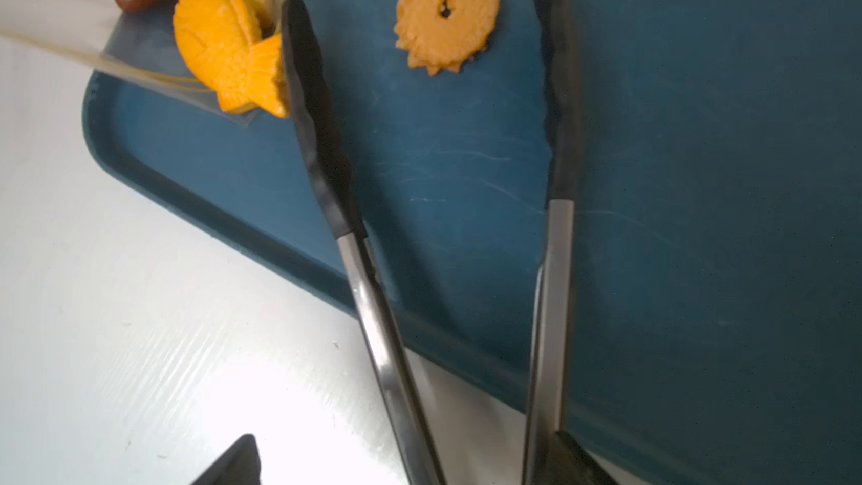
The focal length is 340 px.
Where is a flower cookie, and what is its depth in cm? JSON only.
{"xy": [447, 25], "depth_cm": 14.0}
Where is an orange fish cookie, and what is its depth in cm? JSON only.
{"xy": [228, 48], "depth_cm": 14.2}
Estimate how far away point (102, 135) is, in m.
0.169
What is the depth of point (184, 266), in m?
0.159
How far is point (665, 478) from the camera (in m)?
0.116
